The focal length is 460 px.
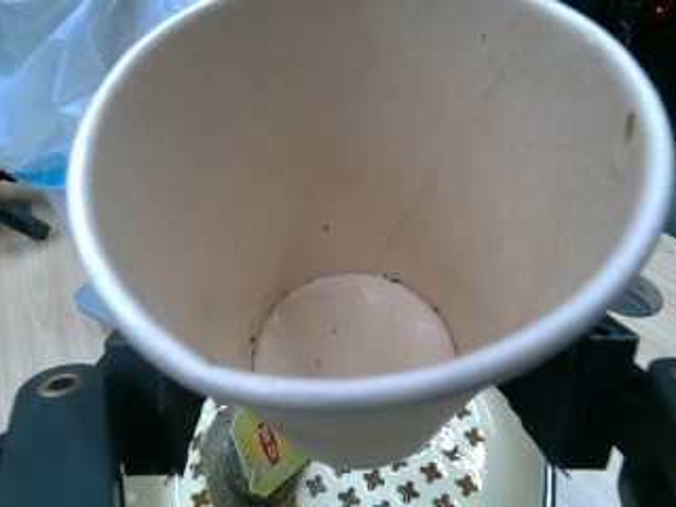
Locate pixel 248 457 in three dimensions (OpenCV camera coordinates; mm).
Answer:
(-31, 70, 155)

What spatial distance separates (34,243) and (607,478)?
1.605ft

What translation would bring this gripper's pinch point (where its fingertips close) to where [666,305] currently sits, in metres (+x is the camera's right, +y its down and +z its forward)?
(0.236, 0.029, 0.234)

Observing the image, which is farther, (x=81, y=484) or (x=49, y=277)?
(x=49, y=277)

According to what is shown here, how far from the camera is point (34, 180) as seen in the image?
25.5 cm

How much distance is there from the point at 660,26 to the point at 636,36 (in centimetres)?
6.7

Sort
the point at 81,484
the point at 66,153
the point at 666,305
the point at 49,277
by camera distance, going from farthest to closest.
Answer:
the point at 49,277 → the point at 666,305 → the point at 66,153 → the point at 81,484

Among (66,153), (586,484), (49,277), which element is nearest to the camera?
(66,153)

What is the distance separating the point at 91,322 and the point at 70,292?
0.045 metres

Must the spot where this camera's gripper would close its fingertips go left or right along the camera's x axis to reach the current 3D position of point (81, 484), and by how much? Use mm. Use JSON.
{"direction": "left", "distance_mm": 29}

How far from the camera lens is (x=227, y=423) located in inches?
6.33

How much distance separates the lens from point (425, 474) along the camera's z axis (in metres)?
0.165

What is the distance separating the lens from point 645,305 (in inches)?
13.69

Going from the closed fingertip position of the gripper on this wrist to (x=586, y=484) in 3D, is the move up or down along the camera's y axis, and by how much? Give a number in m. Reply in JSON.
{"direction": "down", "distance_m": 0.119}

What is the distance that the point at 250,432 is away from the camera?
15.7 centimetres

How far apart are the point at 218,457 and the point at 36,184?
20.1 cm

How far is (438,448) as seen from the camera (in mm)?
171

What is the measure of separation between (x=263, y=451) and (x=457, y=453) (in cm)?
7.1

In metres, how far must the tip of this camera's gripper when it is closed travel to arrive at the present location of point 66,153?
0.198

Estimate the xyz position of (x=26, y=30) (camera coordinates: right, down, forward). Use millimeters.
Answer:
(-149, -107, 209)

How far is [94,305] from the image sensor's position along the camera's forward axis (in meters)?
0.324

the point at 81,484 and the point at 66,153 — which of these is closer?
the point at 81,484

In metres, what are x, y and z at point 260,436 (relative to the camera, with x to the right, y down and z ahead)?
(-0.027, 0.064, 0.158)

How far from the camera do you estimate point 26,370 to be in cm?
32.1

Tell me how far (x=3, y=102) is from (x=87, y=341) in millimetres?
187

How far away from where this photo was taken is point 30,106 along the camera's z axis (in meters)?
0.220
